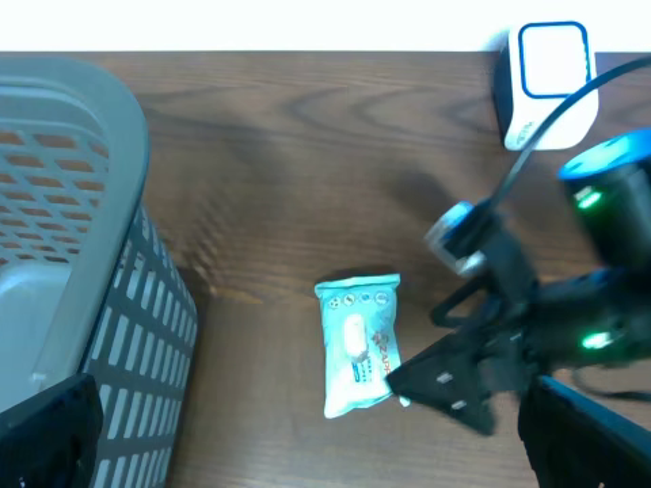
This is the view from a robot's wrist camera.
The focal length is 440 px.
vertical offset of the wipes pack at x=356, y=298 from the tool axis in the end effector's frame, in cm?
16 cm down
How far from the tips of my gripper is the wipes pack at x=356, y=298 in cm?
~33 cm
